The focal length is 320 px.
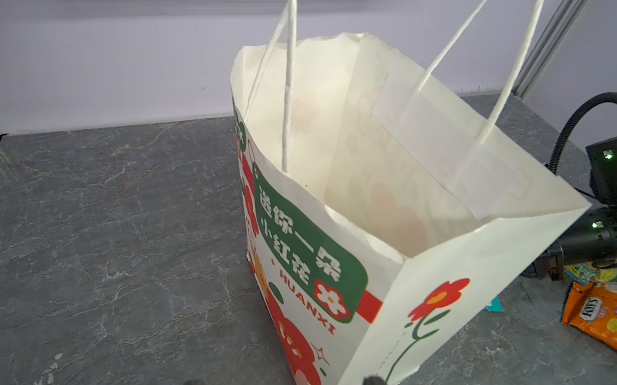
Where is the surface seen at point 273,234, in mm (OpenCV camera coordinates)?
(-23, 25, 196)

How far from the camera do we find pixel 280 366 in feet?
1.13

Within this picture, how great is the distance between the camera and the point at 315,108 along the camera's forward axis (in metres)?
0.32

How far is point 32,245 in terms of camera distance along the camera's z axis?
398 millimetres

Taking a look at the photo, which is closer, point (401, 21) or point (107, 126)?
point (107, 126)

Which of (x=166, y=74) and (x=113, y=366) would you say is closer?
(x=113, y=366)

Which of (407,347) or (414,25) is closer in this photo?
(407,347)

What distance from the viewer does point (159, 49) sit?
0.56 meters

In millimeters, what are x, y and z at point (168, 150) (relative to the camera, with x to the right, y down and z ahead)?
(-254, -71, 560)

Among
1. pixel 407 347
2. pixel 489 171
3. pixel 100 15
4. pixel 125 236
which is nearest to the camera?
pixel 489 171

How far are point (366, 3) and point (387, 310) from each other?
621mm

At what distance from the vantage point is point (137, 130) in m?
0.58

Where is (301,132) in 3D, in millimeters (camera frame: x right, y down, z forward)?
(-9, -55, 328)

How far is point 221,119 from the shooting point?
641 millimetres

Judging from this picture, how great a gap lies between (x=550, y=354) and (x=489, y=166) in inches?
12.97

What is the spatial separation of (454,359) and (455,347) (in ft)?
0.05

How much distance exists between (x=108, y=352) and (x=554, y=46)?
1.05 m

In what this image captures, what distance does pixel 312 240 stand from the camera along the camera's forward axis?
0.535ft

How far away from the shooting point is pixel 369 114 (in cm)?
30.3

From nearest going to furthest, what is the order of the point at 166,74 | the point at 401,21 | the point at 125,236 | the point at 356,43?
1. the point at 356,43
2. the point at 125,236
3. the point at 166,74
4. the point at 401,21

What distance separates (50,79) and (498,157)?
67.3 cm

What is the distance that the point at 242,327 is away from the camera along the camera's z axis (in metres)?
0.37

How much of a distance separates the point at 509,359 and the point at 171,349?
0.40 metres
